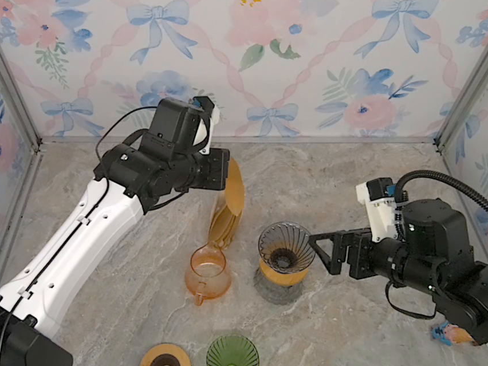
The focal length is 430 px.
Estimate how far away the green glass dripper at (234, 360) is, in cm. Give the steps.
Actual size ≈ 9.8 cm
Endpoints: (207, 360), (260, 360)
Apparent size = 260 − 207 = 53 px
Depth = focal length × actual size / apparent size = 430 × 9.8 / 53 = 79.5 cm
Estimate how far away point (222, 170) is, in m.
0.669
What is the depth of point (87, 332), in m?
0.886
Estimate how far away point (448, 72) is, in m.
1.116
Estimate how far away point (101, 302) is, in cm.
92.8
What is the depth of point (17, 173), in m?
1.205
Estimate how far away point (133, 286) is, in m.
0.955
